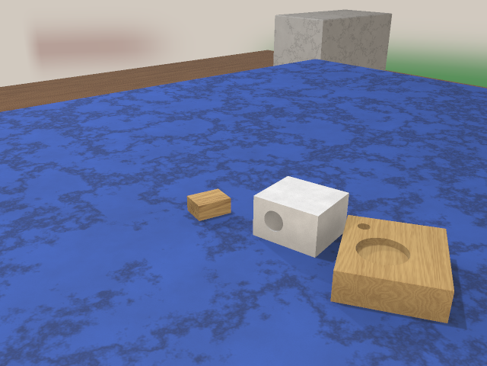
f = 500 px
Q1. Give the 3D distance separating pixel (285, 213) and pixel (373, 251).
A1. 89mm

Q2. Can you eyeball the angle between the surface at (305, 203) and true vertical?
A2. 90°

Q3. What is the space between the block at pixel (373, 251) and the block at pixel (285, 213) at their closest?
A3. 9mm

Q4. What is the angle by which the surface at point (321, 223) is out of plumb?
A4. 0°

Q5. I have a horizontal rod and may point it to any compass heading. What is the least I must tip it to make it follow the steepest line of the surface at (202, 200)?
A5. 1°

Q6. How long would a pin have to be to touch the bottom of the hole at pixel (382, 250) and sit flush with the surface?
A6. 7mm

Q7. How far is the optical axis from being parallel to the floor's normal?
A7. 67°

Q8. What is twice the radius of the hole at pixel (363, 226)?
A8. 12mm

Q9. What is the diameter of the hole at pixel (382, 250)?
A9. 46mm

